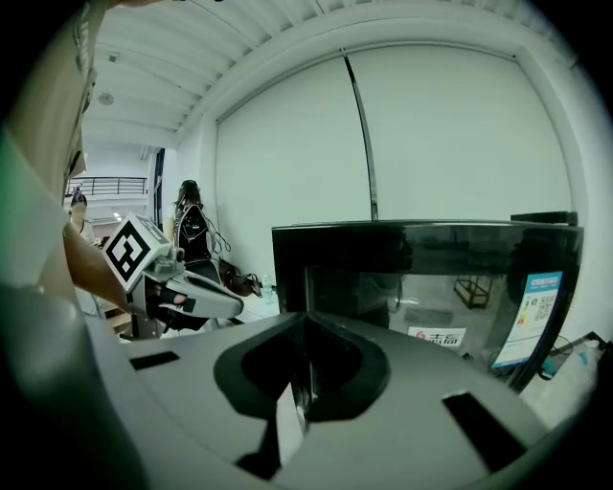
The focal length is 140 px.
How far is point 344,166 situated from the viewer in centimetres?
88.1

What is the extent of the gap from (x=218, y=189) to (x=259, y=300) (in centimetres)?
141.9

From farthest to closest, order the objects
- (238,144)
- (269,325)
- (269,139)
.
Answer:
(238,144), (269,139), (269,325)

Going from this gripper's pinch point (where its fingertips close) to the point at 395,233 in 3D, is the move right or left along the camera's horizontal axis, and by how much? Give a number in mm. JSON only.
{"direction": "right", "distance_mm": 74}

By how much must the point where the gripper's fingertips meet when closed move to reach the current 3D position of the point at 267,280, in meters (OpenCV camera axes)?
(-0.325, 0.281, 1.052)

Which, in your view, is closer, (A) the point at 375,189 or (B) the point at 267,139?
(A) the point at 375,189

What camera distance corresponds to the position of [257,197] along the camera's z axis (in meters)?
1.28

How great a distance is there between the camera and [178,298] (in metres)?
0.13

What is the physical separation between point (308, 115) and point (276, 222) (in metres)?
0.93

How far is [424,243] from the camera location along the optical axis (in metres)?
0.09

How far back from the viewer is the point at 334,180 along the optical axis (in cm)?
92.6

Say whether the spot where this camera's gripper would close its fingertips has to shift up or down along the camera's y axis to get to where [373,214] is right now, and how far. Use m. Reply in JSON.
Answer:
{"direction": "up", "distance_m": 0.217}

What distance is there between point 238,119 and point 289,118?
0.83m

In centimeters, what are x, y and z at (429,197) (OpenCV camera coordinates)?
(72.1, -25.6, 68.6)

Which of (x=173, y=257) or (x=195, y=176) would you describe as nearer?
(x=173, y=257)

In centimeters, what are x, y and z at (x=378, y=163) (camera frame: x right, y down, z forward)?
(45.4, -49.6, 80.3)

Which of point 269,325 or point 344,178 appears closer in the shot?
point 269,325

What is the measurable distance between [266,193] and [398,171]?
103.2 centimetres

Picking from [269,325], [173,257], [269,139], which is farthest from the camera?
[269,139]

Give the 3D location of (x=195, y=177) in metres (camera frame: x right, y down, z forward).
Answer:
(-1.418, -0.807, 1.482)

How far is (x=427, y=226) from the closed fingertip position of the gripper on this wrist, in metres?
0.12

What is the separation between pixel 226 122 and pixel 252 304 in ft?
7.34

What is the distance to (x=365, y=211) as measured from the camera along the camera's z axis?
859 millimetres

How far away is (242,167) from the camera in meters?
1.34

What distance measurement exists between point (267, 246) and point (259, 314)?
607 mm

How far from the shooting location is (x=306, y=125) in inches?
37.91

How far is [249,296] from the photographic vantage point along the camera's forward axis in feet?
4.32
